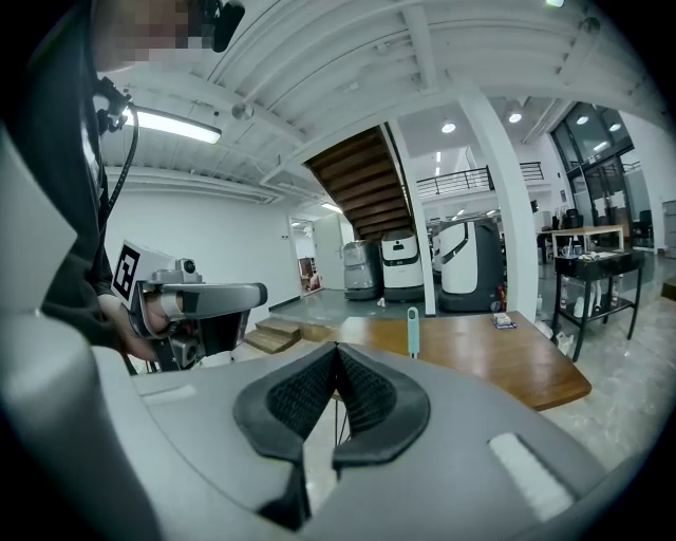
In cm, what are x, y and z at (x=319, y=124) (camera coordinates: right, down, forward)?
(-25.0, -182.4, 167.2)

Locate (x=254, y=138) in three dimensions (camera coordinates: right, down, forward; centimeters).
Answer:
(-112.2, -166.4, 164.3)

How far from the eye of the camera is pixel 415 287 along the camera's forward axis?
7.218 feet

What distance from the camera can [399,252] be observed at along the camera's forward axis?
2.230 meters

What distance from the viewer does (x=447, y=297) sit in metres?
1.633

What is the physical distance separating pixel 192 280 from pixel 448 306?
6.893 ft

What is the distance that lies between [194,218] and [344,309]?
284.5 centimetres

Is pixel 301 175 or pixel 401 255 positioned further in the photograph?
pixel 301 175

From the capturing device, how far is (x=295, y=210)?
3.908 m

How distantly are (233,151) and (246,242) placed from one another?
157.7cm

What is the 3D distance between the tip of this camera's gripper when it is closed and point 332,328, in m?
2.017

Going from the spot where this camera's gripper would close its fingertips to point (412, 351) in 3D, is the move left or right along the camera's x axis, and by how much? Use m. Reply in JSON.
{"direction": "right", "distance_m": 0.167}

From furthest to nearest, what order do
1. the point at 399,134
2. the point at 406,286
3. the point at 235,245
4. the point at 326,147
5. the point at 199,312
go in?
1. the point at 235,245
2. the point at 406,286
3. the point at 326,147
4. the point at 399,134
5. the point at 199,312

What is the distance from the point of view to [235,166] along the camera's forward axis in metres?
2.090

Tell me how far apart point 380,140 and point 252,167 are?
2.062m

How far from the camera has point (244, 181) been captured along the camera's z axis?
8.560ft

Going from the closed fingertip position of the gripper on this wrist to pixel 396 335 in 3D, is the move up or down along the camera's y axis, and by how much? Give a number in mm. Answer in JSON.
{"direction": "down", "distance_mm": 293}

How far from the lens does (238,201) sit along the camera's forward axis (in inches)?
103.76

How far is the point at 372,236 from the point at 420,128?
4.341m

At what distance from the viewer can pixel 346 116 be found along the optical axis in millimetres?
1478

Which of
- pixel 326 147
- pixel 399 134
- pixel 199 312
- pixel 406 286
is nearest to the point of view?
pixel 199 312

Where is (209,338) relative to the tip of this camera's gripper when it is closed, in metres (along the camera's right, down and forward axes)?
(-0.148, 0.036, 0.044)

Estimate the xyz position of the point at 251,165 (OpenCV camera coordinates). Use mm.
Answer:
(-1425, -1628, 2185)

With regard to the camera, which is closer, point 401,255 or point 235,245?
point 401,255

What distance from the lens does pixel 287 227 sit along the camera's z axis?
3655 millimetres

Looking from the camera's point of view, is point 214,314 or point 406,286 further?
point 406,286

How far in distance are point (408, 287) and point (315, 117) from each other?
2619 millimetres
